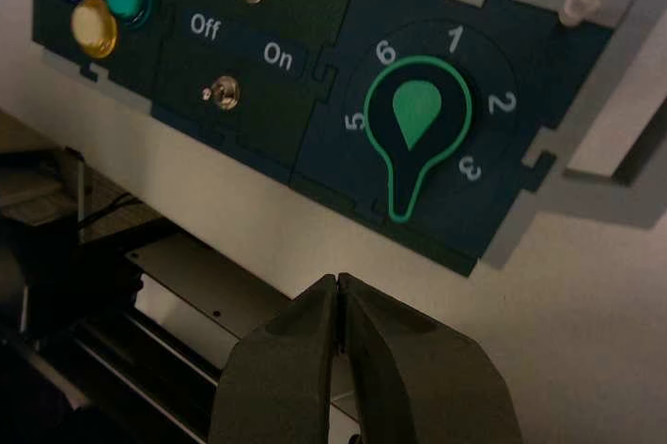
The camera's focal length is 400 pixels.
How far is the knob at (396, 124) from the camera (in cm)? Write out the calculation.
Physical span ≈ 3.9 cm
Endpoints: (365, 103), (445, 158)
Span in pixels = √((445 - 365)² + (158 - 103)²) = 97 px
Depth = focal length · physical span / span in pixels = 400 · 3.9 / 97 = 16.1 cm
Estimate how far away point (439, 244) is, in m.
0.185
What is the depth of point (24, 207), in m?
1.598
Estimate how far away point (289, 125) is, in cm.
20.2
